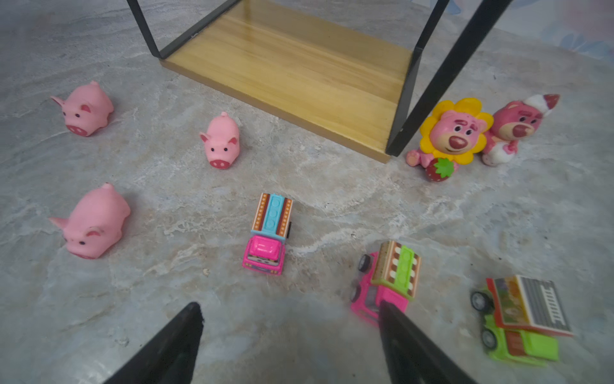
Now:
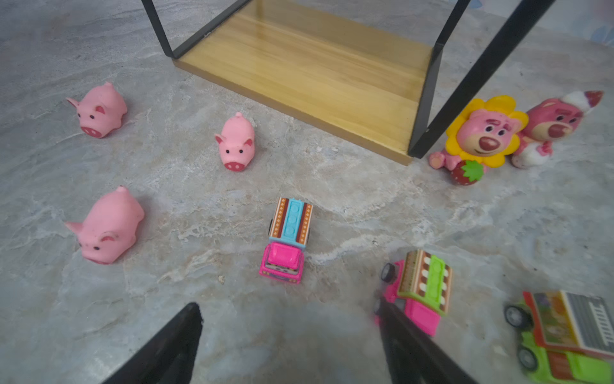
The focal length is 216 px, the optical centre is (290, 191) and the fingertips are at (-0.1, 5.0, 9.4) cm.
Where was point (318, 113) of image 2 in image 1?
[301, 113]
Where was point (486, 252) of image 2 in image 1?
[456, 243]
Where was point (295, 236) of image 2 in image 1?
[275, 229]
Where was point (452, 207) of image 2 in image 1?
[426, 202]
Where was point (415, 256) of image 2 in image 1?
[387, 247]
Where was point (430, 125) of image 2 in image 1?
[404, 125]
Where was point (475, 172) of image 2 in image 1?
[446, 169]
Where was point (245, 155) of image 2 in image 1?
[230, 153]
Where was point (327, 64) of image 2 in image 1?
[311, 66]
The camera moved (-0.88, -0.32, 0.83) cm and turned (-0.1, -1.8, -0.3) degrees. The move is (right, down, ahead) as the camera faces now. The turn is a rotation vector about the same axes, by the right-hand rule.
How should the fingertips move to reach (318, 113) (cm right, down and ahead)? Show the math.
In image 1: (301, 113)
Lens distortion: small, but non-square pixels can throw off triangulation
Depth ≈ 22.4 cm
Right of the camera ≈ 2.8 cm
Down from the camera ≈ -7.6 cm
Offset = (right, down, depth) − fingertips = (2.8, -7.6, 22.4) − (-0.1, 5.0, 9.4) = (2.9, -12.6, 13.0) cm
Is that point where the fingertips would close? no
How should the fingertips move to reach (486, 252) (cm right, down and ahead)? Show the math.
In image 1: (456, 243)
Lens distortion: small
Without the rotation = (456, 243) rotated by (0.1, 1.8, 0.3) degrees = (467, 245)
Parallax in x = 467 − 486 = -19 px
Pixels from centre = 467 − 290 = 177 px
Depth = (focal length × move right − pixels from centre × move ahead) ÷ parallax = (216 × (-0.88) − 177 × 0.83) ÷ (-19) = (-190.08 − 146.91) ÷ (-19) = -336.99 ÷ (-19) = 17.7 cm
Right of the camera ≈ 16.2 cm
Down from the camera ≈ 4.7 cm
Offset = (right, down, depth) − fingertips = (16.2, 4.7, 17.7) − (-0.1, 5.0, 9.4) = (16.3, -0.3, 8.3) cm
Is that point where the fingertips would close? no
